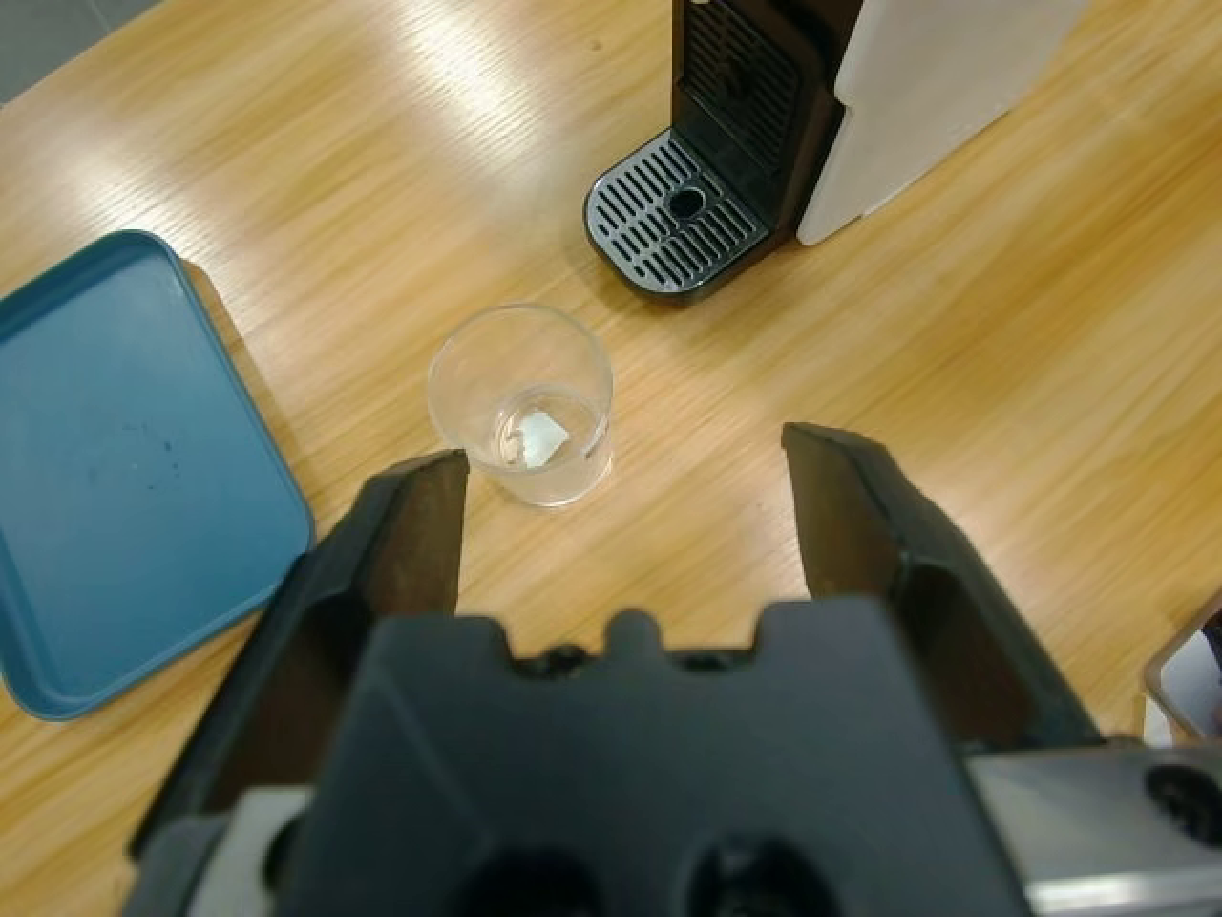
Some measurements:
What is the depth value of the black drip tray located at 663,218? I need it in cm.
Approximately 29.7 cm.
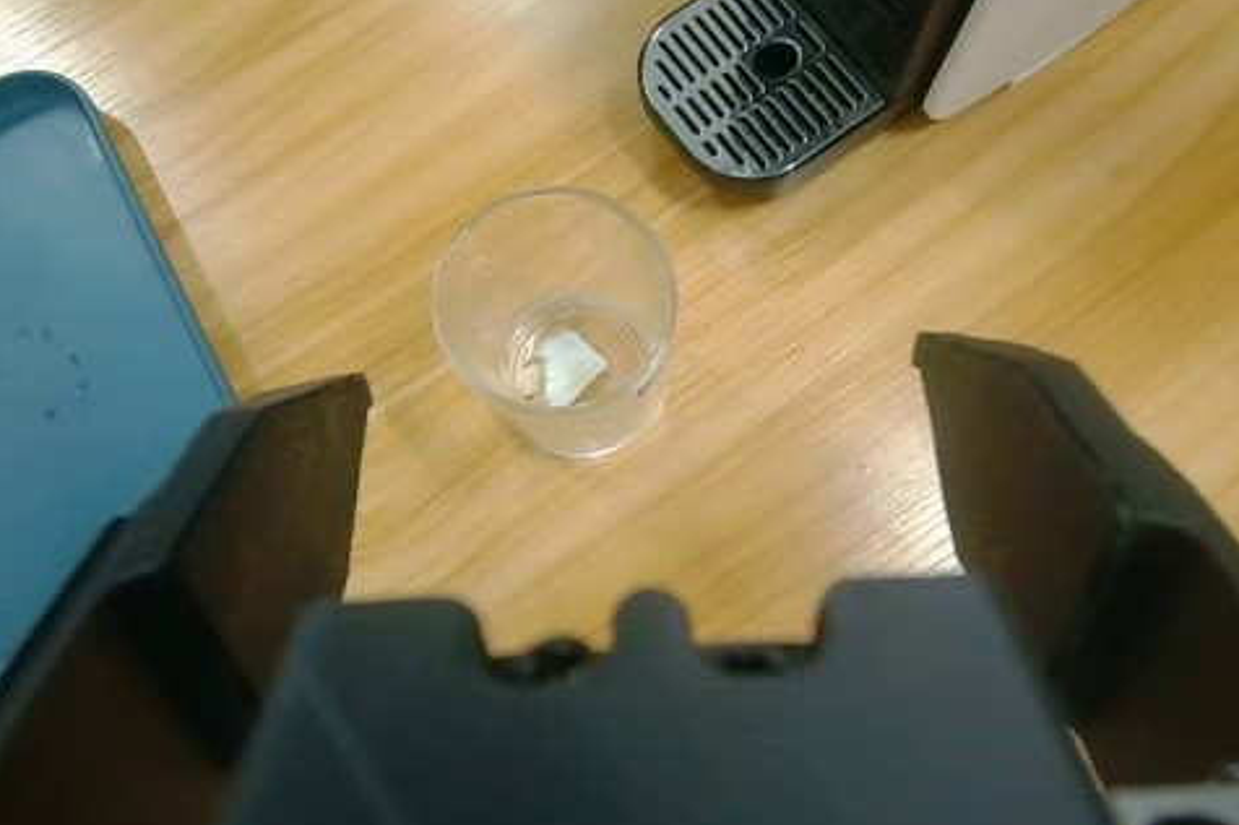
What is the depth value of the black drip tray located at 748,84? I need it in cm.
Approximately 30.3 cm.
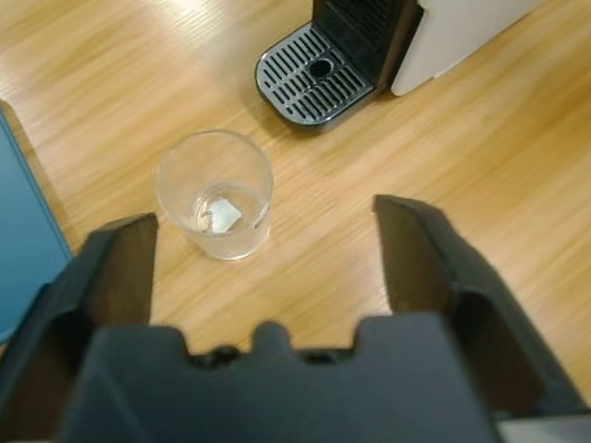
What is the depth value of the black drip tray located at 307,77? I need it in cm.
Approximately 31.5 cm.
